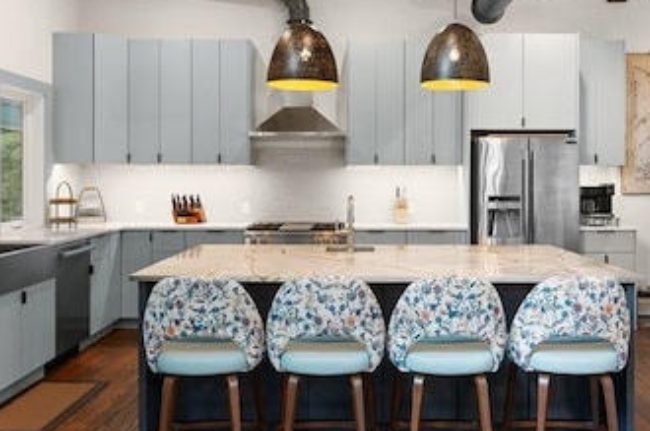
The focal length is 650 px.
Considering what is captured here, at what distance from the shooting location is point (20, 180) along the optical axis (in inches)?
214

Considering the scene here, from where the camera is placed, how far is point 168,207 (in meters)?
6.20

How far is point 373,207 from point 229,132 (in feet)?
4.97

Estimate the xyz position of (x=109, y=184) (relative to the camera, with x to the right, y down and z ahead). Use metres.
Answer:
(-2.02, -0.30, 6.19)

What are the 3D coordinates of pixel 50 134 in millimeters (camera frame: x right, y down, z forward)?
(-2329, -693, 5605)

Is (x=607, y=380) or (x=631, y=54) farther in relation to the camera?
(x=631, y=54)

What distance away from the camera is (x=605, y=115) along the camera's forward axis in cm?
571

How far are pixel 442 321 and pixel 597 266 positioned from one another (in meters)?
0.93

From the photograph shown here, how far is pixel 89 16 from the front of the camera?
19.9 feet

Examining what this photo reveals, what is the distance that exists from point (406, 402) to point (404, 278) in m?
0.83

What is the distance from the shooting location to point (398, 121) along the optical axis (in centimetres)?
571

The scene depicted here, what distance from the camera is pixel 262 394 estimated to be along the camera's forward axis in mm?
3120

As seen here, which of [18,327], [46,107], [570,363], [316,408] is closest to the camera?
[570,363]

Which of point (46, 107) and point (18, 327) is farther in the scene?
point (46, 107)

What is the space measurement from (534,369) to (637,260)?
418 cm

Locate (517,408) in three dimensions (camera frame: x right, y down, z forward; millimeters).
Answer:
(946, 946, 3150)

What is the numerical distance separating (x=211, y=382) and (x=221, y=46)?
3469 millimetres

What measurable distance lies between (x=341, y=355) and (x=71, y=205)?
12.9ft

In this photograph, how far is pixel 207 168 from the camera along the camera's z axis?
6.15 meters

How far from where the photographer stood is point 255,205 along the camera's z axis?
243 inches

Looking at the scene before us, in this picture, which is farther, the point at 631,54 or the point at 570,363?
the point at 631,54

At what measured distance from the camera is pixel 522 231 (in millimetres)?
5454

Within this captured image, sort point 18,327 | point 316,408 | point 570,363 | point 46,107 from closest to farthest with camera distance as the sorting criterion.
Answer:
point 570,363 < point 316,408 < point 18,327 < point 46,107
